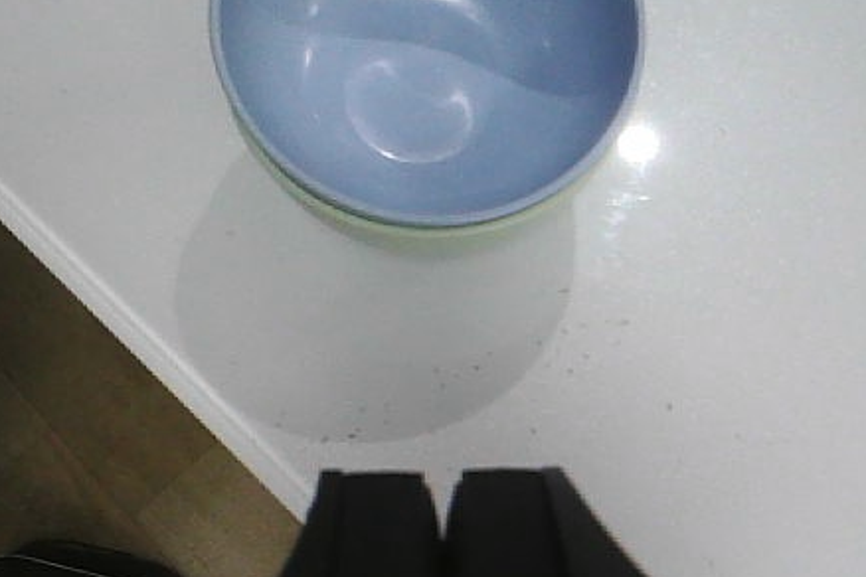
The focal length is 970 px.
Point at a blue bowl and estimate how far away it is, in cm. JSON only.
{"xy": [428, 16], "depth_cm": 36.7}
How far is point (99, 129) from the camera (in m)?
0.379
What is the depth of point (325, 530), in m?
0.098
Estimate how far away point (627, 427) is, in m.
0.335
